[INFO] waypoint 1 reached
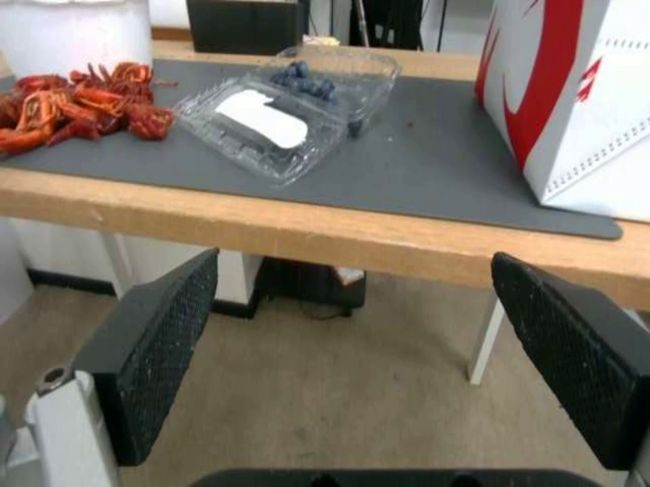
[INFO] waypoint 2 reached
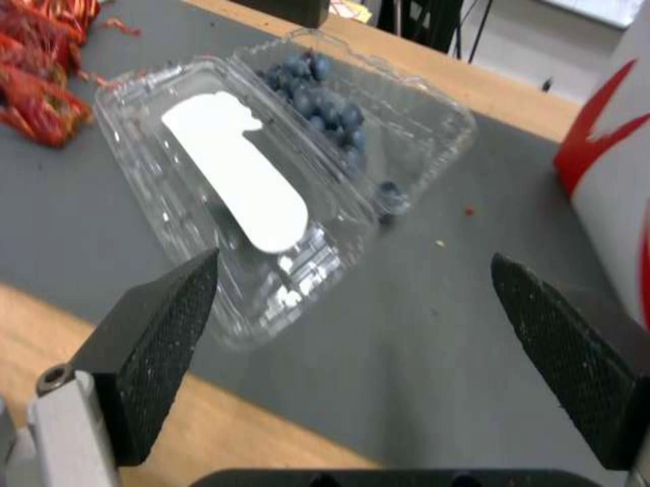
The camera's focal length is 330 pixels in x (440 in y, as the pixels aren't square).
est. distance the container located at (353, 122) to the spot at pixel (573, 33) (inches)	112.4
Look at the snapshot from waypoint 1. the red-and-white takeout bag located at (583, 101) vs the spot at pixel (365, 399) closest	red-and-white takeout bag located at (583, 101)
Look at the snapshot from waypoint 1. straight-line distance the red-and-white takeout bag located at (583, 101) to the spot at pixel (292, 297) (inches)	44.3
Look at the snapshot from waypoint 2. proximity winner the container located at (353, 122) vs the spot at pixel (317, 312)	spot at pixel (317, 312)
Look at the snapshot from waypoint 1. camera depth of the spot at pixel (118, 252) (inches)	45.7
